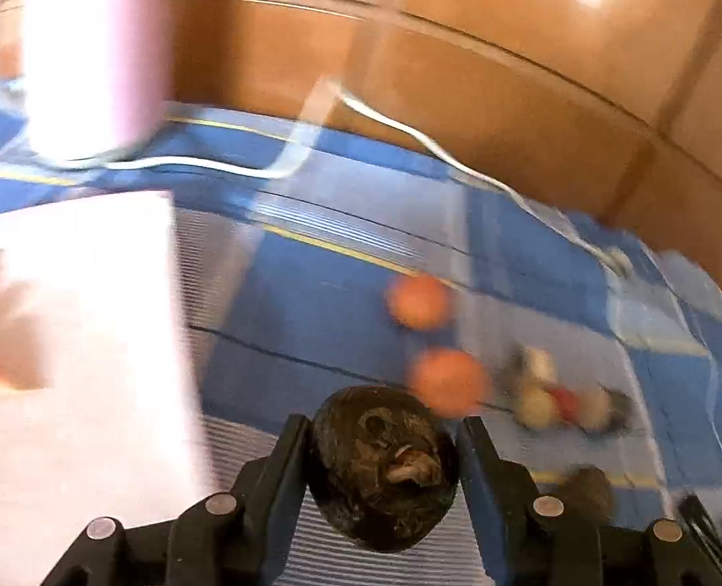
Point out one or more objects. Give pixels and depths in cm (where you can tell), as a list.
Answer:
- white cable (420, 138)
- checked blue bedspread (319, 292): 27.7 cm
- pink mug (91, 44): 23.4 cm

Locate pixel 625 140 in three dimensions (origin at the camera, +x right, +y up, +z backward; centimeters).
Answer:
(33.5, 20.3, -42.5)

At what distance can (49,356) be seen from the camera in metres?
0.183

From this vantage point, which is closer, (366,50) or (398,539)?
(398,539)

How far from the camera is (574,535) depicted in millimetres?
58

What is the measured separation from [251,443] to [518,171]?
0.448 meters

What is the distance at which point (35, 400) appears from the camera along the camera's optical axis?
0.163 meters

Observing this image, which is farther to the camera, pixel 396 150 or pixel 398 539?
pixel 396 150

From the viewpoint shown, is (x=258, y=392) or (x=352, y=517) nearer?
(x=352, y=517)

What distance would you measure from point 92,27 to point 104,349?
10.02 inches

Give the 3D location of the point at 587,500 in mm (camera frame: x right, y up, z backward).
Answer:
(128, -118, -188)

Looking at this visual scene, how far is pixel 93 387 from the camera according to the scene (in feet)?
0.593

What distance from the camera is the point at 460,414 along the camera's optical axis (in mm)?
218

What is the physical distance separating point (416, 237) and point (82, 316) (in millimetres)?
266

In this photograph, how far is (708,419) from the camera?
0.978 ft

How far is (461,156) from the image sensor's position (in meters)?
0.479

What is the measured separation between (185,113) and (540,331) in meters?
0.424

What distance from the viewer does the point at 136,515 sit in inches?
5.70
